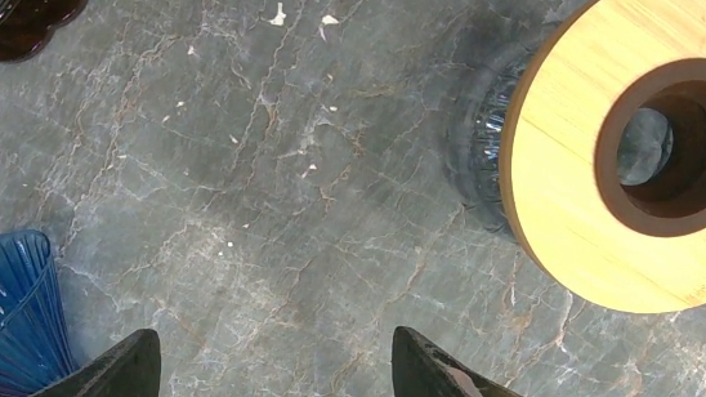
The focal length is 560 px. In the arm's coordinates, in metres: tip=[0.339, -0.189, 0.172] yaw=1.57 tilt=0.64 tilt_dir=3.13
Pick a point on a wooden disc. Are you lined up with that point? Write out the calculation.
Wooden disc: pixel (695, 45)
Spot straight below the gripper: (273, 233)
Offset right in the image ≈ 0.139 m
Offset up in the image ≈ 0.081 m
Image right, in the arm's axes = (cos(yaw), sin(yaw)) = (cos(1.57), sin(1.57)) = (0.001, 1.000)
Image up, in the arm's axes = (-sin(yaw), cos(yaw)) = (-1.000, 0.001)
Move = offset right × image right + offset up × image up = 0.139 × (0.001, 1.000) + 0.081 × (-1.000, 0.001) = (-0.081, 0.139) m
New position = tip + move = (0.339, -0.189) + (-0.081, 0.139) = (0.258, -0.050) m
Distance to move = √((-0.081)² + 0.139²) = 0.161 m
Lined up (within 0.02 m)? 0.161 ≥ 0.02, so no
